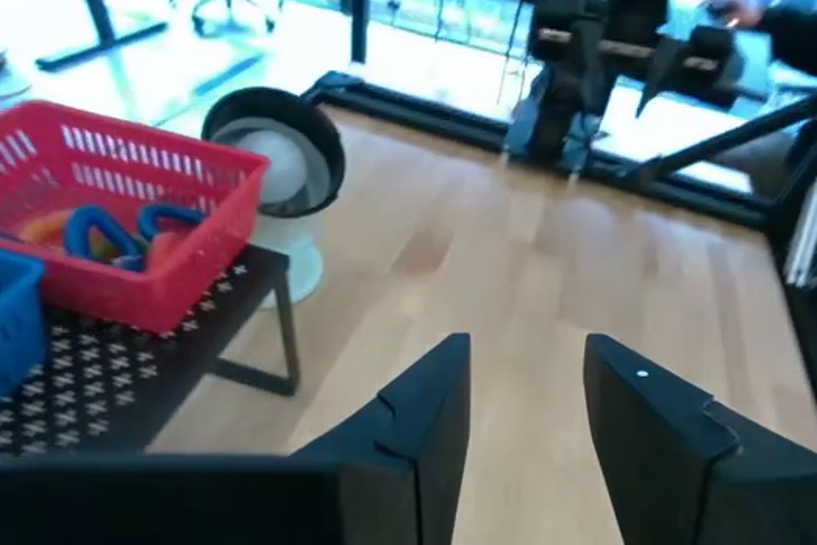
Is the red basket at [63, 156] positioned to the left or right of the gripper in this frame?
Left
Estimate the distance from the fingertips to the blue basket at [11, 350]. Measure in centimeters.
About 24.2 centimeters
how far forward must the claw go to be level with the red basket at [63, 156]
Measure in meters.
About 0.222 meters
